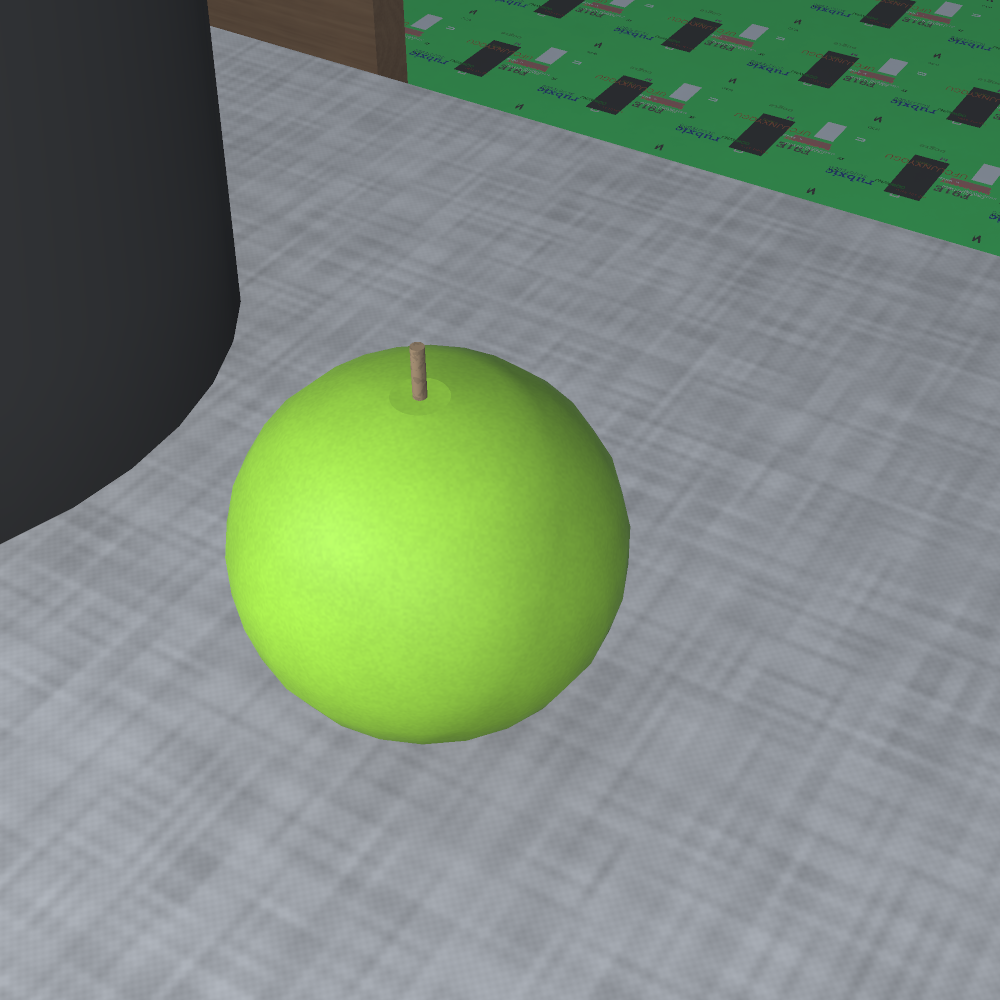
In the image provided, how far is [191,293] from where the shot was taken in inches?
14.29

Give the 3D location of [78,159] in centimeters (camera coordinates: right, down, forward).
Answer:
(-8.0, -6.5, 31.1)

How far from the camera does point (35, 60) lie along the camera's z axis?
29.2cm

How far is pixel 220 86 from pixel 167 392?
16.7cm

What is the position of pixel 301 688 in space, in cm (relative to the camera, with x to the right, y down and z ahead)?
(-3.4, 3.2, 27.8)

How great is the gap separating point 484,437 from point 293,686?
0.055 metres

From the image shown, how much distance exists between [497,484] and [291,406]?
0.042m

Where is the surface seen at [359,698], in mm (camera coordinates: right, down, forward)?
(-23, 33, 270)

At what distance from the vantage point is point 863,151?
85.91 inches

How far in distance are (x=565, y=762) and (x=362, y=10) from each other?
3.788 ft

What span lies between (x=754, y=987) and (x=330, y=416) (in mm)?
115

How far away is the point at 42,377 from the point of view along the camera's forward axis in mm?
328

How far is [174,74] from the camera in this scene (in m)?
0.333

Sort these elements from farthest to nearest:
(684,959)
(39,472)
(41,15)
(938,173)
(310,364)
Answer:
(938,173) → (310,364) → (39,472) → (41,15) → (684,959)

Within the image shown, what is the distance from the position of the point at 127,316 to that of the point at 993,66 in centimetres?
224.4

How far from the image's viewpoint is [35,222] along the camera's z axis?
0.309 meters

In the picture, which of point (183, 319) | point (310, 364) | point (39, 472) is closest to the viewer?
point (39, 472)

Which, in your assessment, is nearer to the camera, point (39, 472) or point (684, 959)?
point (684, 959)

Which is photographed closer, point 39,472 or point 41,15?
point 41,15

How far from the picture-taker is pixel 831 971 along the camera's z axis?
0.264 meters

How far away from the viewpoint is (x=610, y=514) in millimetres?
277

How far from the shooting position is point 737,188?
447 millimetres

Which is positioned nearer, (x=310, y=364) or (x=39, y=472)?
(x=39, y=472)
